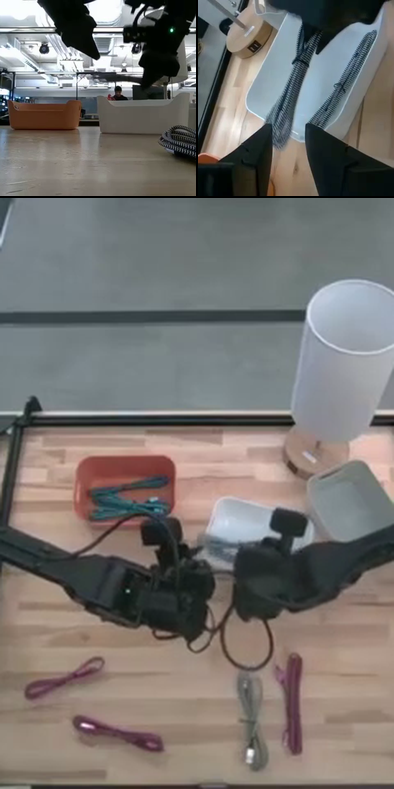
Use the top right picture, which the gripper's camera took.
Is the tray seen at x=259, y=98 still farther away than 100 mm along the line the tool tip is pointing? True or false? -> true
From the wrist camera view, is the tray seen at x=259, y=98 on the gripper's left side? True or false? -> true
